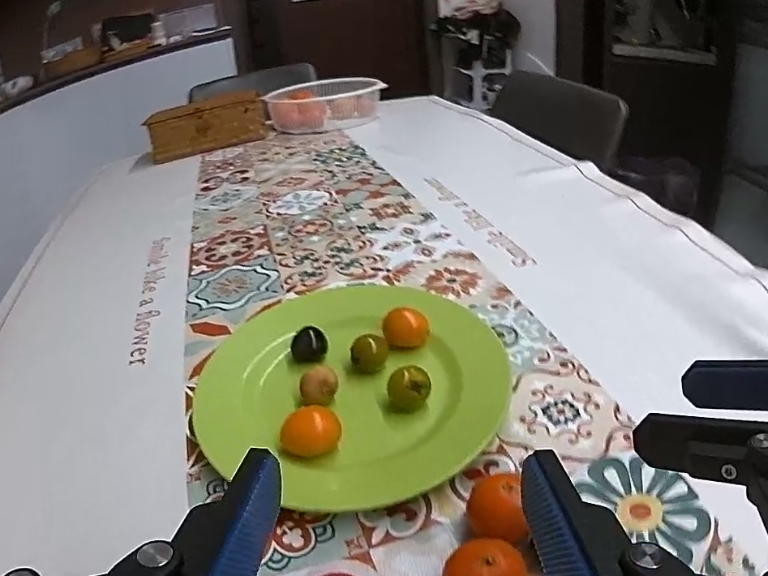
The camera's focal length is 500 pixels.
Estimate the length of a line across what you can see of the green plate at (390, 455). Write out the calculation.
Physical size: about 21.2 cm
Edges: (193, 416), (510, 380)
Size in the image = sqrt((510 - 193)^2 + (416 - 380)^2) = 319 px
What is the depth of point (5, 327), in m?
0.464
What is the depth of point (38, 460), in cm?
30.4
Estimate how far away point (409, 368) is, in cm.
32.1
